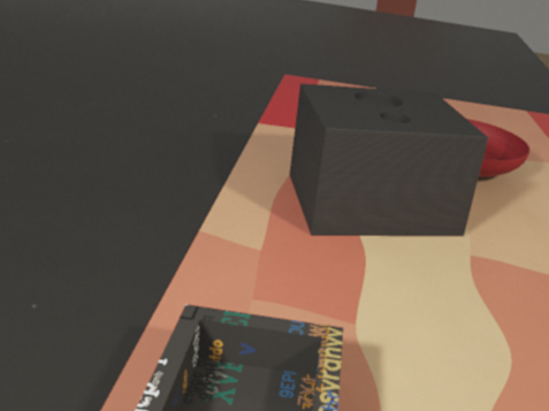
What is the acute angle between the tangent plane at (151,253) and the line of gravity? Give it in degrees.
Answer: 90°
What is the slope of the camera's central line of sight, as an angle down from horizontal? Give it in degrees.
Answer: 28°
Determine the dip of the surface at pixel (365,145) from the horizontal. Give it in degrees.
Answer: 90°
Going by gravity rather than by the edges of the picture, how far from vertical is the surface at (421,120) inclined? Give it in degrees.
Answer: 90°
